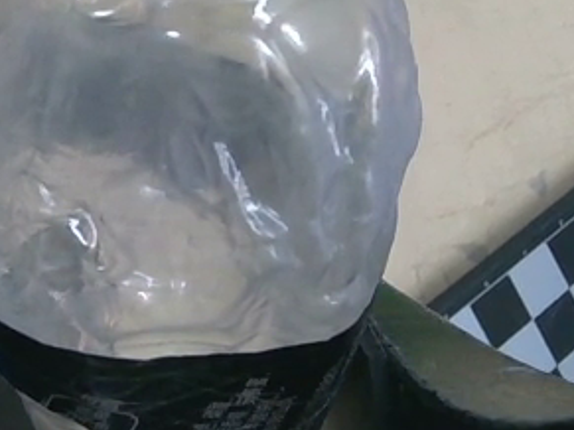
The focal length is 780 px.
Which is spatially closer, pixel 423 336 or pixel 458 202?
pixel 423 336

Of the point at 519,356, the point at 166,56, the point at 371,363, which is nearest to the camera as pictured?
the point at 166,56

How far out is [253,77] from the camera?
0.220 ft

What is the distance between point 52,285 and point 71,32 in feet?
0.078

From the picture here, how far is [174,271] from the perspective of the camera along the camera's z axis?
0.070m

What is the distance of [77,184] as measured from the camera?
7.0 centimetres

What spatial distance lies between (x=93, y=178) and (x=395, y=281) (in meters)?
0.440

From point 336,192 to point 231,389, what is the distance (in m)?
0.024

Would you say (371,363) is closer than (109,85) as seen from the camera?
No

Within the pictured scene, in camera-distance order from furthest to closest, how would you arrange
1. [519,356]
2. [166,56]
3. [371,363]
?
1. [519,356]
2. [371,363]
3. [166,56]

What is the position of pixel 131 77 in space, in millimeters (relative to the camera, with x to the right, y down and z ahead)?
(-14, -12, 68)

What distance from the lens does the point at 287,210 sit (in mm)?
69

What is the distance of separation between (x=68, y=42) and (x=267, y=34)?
0.060ft

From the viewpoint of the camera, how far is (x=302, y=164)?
0.068 meters

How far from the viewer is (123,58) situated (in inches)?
2.68

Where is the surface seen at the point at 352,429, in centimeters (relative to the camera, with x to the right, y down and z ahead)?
(0.8, 2.7, 10.1)

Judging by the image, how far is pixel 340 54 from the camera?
0.069 meters

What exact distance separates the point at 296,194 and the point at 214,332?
1.6cm

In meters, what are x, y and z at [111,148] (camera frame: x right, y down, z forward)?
(-0.016, -0.006, 0.069)

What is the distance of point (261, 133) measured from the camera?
0.220 ft

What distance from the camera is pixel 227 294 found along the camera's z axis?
0.072m

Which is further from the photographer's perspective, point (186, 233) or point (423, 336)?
point (423, 336)

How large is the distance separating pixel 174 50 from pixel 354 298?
0.101 feet
